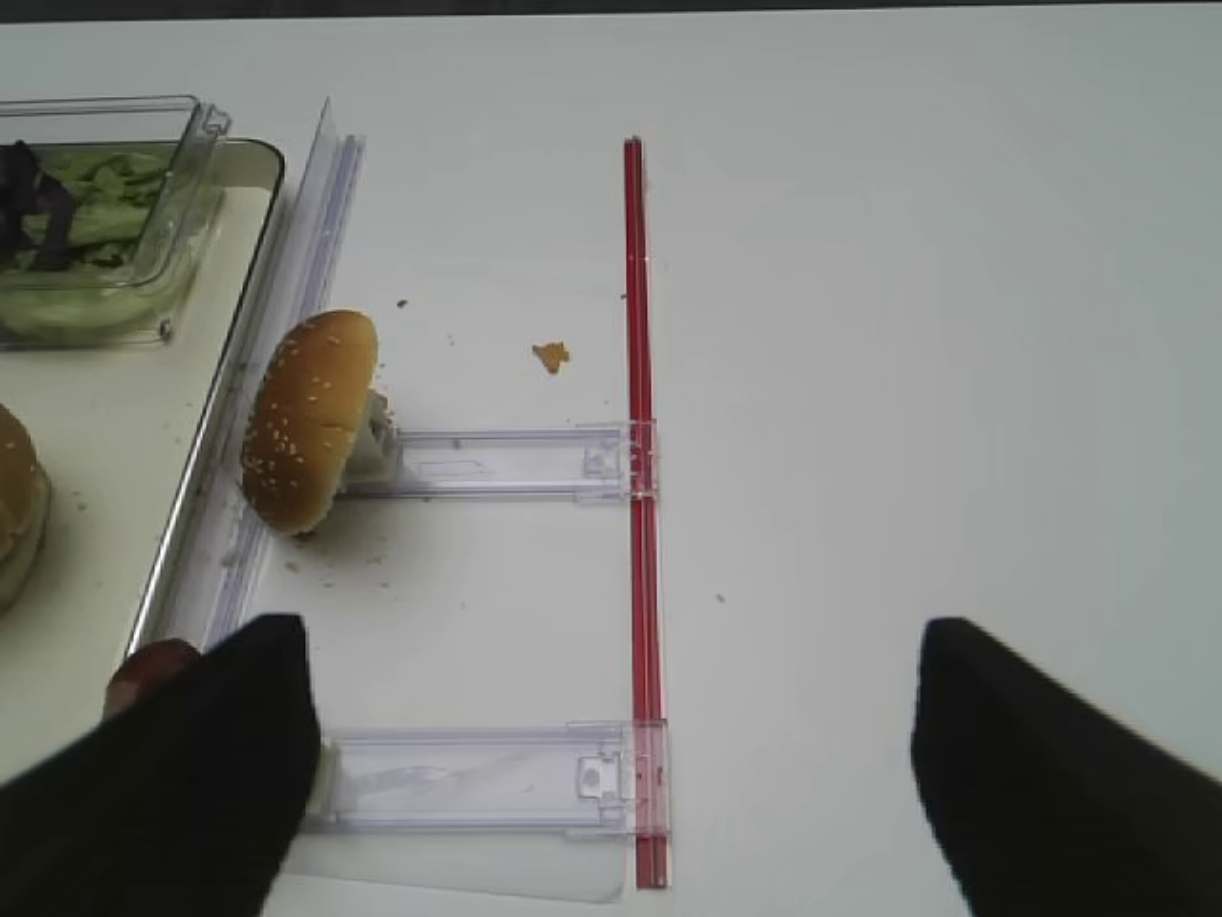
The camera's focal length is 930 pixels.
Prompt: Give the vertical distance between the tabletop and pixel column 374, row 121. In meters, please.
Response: 0.000 metres

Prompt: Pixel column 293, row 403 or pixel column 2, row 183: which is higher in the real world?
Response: pixel column 293, row 403

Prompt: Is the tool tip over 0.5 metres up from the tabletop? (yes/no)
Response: no

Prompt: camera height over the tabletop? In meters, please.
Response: 0.335 metres

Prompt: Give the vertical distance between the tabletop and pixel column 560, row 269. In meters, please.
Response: 0.000 metres

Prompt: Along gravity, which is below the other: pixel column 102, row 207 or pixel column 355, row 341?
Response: pixel column 102, row 207

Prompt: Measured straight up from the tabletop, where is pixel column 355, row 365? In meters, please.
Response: 0.081 metres

